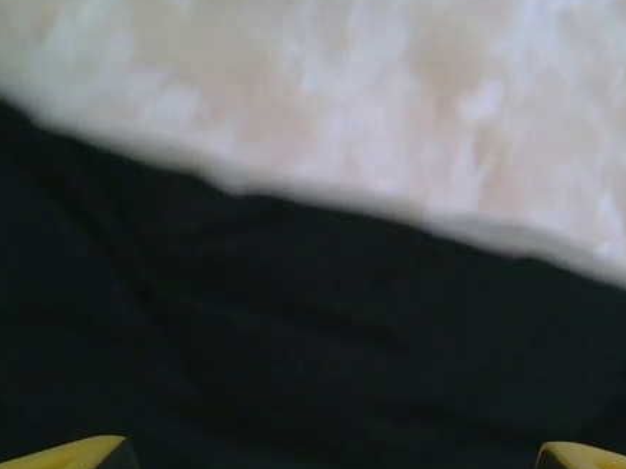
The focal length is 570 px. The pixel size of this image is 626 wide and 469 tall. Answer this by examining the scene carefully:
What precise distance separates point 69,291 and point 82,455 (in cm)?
12.0

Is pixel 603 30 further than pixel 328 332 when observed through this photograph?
Yes

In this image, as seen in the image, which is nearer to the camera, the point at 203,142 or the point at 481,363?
the point at 203,142

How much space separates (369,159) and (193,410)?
11.9 centimetres

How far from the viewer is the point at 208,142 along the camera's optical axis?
0.695 ft

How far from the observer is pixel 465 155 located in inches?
9.73

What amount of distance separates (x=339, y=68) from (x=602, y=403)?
0.649ft

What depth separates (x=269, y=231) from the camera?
0.21 metres

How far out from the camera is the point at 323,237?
21.9 centimetres

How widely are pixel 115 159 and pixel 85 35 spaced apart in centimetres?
4.4

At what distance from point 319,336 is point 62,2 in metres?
0.15

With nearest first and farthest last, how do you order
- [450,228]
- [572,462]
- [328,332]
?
[572,462]
[328,332]
[450,228]

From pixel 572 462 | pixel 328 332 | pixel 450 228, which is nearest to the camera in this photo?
pixel 572 462

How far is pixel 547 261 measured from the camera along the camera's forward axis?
26.0cm

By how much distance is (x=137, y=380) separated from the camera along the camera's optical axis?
0.20 m

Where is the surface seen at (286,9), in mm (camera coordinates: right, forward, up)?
(-10, 221, 87)

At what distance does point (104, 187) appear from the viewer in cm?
19.5

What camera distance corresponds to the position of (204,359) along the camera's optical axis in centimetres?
20.4

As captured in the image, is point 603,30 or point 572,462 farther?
point 603,30

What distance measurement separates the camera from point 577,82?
0.27 m

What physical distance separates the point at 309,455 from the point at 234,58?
0.504ft

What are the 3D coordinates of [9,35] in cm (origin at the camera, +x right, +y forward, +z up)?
(-10.0, 19.1, 6.6)

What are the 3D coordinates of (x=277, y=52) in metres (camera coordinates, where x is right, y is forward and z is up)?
(-0.013, 0.220, 0.070)
